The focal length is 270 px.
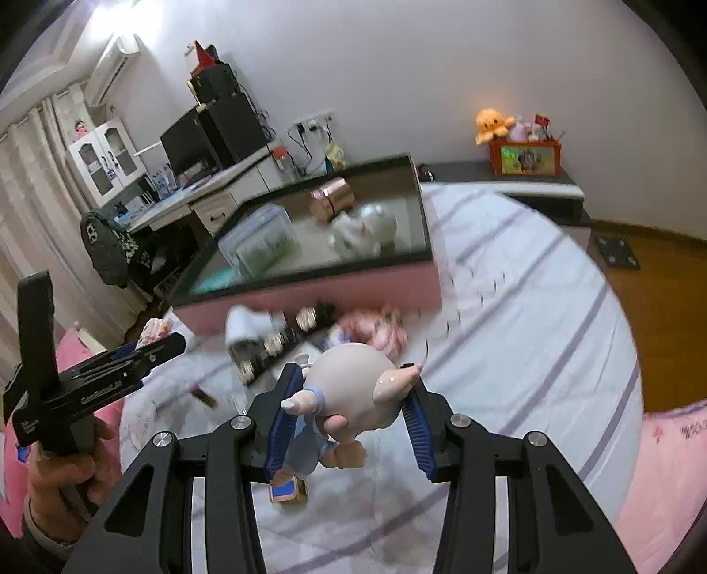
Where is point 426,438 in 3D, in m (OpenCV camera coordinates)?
(0.024, 0.041, 0.072)

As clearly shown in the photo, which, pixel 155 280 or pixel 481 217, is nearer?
pixel 481 217

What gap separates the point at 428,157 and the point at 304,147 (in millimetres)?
682

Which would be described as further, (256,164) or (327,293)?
(256,164)

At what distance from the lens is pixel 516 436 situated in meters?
0.12

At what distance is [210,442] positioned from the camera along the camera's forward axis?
0.208ft

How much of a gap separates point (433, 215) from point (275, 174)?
1.30 meters

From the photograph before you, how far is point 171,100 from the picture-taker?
47.15 inches

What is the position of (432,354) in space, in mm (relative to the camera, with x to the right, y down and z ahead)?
(59, 36, 183)

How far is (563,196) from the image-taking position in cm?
74.9

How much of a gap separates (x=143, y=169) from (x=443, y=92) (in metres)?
2.45

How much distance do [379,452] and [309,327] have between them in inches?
4.05

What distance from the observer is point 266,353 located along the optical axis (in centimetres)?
19.4

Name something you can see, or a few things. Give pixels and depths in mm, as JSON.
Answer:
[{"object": "pale doll figurine", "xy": [354, 398], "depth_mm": 92}, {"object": "orange plush", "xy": [490, 123], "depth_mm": 826}]

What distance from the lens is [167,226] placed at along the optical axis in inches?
65.20

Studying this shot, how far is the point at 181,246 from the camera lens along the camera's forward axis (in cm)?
169.0

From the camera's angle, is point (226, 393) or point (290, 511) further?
point (226, 393)

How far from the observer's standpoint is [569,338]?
146 millimetres
